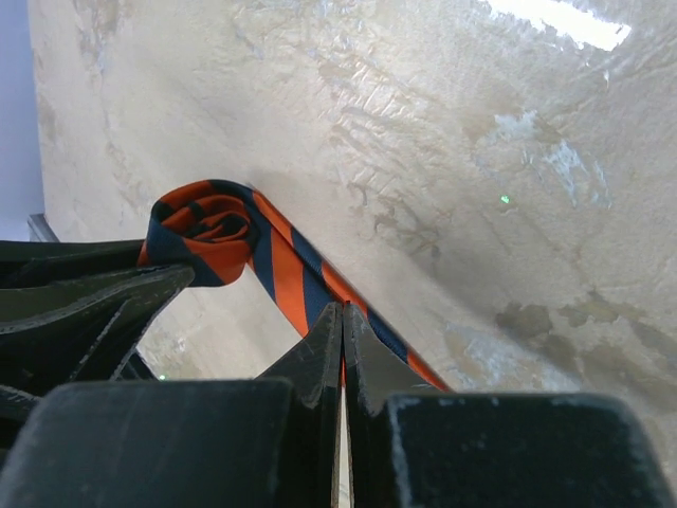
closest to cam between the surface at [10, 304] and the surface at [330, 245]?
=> the surface at [10, 304]
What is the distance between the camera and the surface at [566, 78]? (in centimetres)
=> 12.5 cm
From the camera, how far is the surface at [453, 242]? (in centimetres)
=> 16.4 cm
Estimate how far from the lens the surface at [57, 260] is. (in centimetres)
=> 16.3 cm
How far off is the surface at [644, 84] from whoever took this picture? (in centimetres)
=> 11.4 cm
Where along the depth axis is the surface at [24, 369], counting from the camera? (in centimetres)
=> 15.1 cm
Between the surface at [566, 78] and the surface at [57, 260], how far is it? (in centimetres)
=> 19.3 cm
